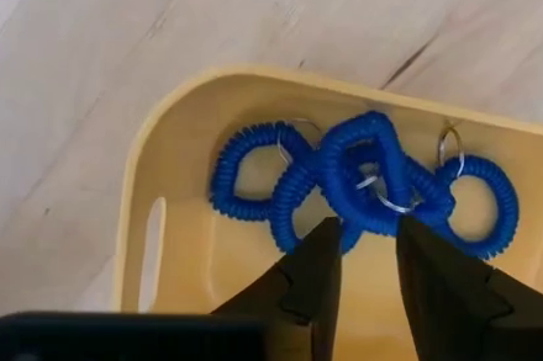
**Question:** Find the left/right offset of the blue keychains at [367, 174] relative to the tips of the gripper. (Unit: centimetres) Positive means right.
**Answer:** 1.2

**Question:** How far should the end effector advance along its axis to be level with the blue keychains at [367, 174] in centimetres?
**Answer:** 7.6

